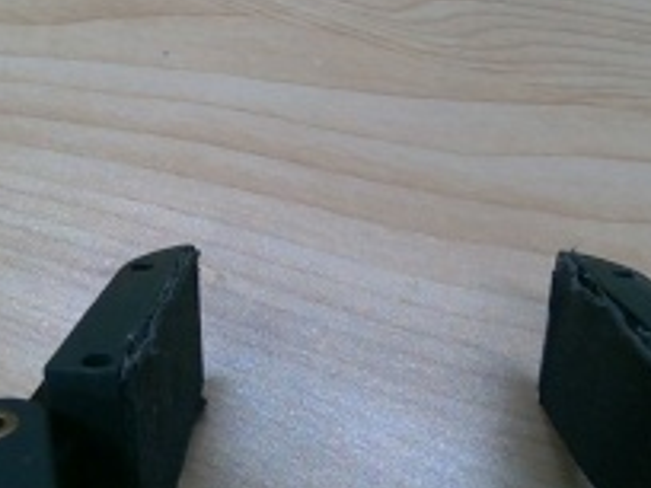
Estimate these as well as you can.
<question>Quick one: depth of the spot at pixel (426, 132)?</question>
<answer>Estimated at 14.7 centimeters.</answer>
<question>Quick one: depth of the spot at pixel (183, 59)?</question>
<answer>Estimated at 16.1 centimeters.</answer>
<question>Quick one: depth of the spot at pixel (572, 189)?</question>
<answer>Estimated at 13.8 centimeters.</answer>
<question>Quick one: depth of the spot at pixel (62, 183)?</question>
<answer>Estimated at 13.6 centimeters.</answer>
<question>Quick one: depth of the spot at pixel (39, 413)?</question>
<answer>Estimated at 6.6 centimeters.</answer>
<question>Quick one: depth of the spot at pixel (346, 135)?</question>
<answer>Estimated at 14.6 centimeters.</answer>
